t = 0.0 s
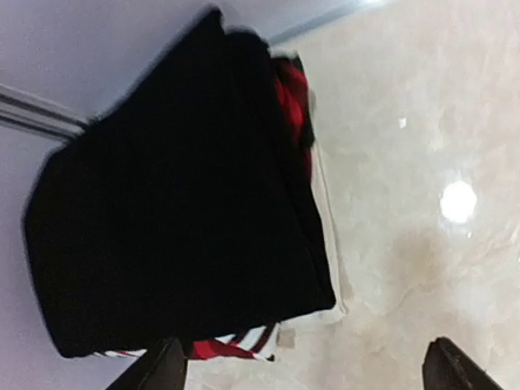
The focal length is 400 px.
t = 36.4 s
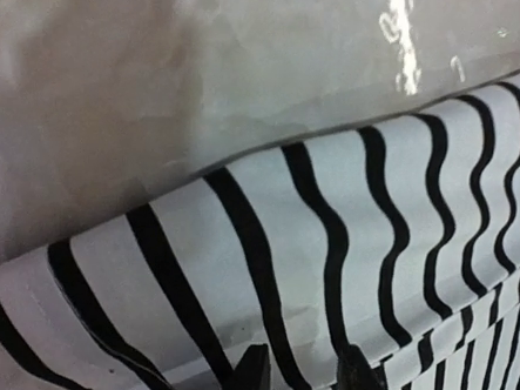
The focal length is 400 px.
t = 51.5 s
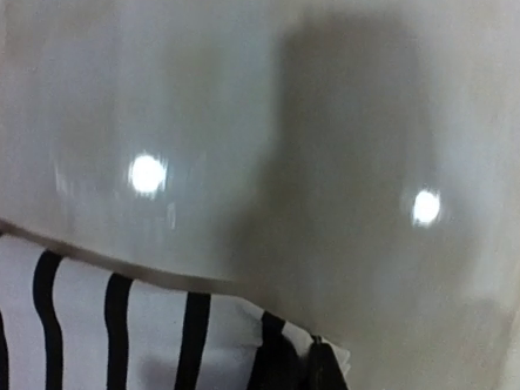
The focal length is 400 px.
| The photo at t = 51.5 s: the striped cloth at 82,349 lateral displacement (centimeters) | 5.9 to the left |
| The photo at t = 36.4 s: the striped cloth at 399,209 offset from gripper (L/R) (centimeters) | 2.6 to the right |
